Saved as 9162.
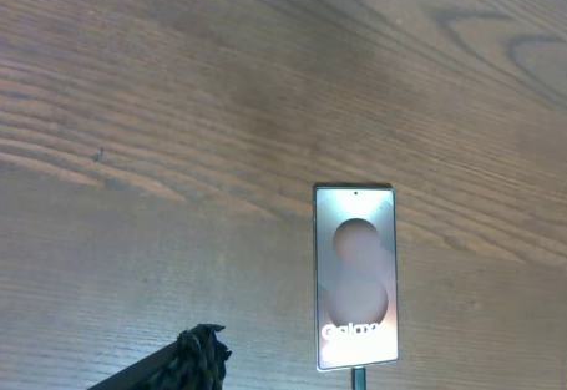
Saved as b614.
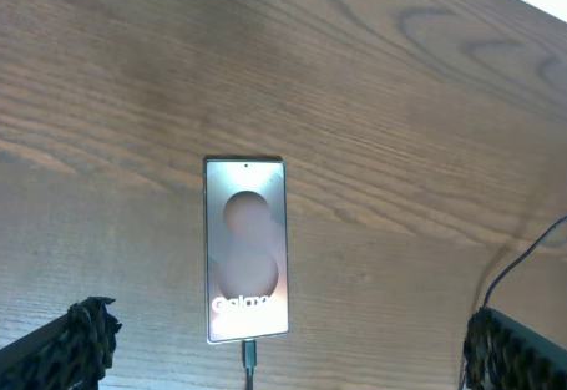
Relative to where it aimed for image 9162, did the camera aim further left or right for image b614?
right
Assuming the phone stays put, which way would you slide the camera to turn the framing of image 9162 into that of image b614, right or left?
right
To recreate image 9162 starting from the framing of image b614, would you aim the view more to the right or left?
left
